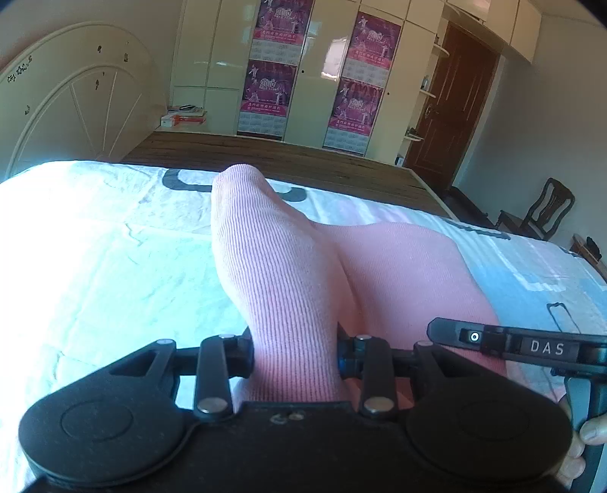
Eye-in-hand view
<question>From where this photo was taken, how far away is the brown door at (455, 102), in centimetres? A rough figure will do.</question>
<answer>The brown door at (455, 102) appears at a camera distance of 253 centimetres.</answer>
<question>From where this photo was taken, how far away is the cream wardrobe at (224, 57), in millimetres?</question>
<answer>Along the camera's viewing axis, the cream wardrobe at (224, 57) is 1764 millimetres out.</answer>
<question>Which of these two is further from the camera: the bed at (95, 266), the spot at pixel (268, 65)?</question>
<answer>Depth comparison of the bed at (95, 266) and the spot at pixel (268, 65): the farther is the spot at pixel (268, 65).</answer>
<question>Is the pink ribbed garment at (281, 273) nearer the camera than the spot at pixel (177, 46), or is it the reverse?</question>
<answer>The pink ribbed garment at (281, 273) and the spot at pixel (177, 46) differ in depth, and the closer of them is the pink ribbed garment at (281, 273).</answer>
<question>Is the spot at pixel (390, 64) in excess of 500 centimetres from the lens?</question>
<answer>no</answer>
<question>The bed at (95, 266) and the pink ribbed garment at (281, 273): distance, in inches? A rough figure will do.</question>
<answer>The real-world distance between the bed at (95, 266) and the pink ribbed garment at (281, 273) is approximately 10 inches.</answer>
